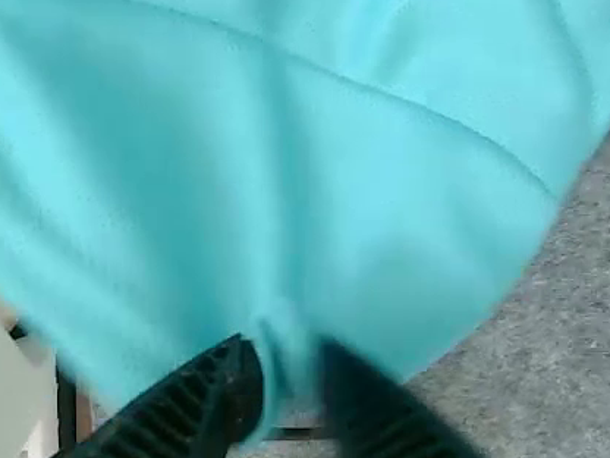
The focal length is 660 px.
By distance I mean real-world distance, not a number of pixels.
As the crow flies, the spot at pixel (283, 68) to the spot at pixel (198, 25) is 2.2 centimeters.
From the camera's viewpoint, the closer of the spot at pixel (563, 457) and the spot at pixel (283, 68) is the spot at pixel (283, 68).
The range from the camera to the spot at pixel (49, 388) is 22.0 centimeters.
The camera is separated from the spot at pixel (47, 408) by 22.0 centimeters.
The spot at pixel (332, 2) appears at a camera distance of 15.7 centimeters.
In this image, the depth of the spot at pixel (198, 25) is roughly 15.7 centimeters.
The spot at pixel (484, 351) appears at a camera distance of 21.3 centimeters.
